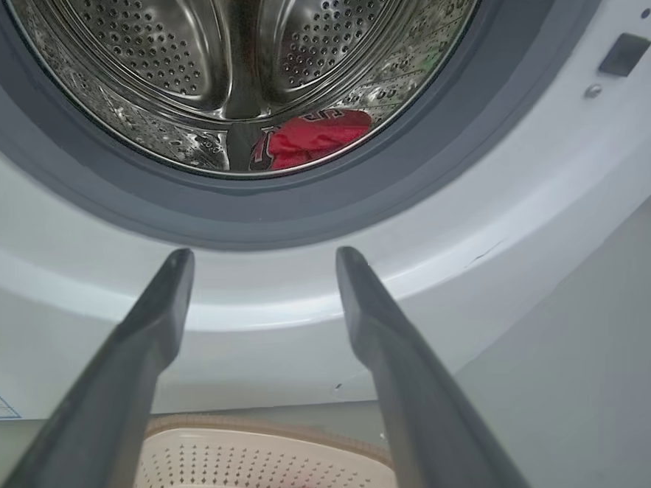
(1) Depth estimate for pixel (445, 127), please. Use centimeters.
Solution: Maybe 25.5 cm.
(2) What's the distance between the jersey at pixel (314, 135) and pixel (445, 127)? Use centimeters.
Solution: My estimate is 13.7 cm.
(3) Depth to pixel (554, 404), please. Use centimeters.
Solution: Looks like 62.3 cm.
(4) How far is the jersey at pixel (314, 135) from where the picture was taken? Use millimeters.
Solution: The camera is 354 mm from the jersey at pixel (314, 135).
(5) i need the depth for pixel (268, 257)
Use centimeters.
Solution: I'd estimate 28.5 cm.
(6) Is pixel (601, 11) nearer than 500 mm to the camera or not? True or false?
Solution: true
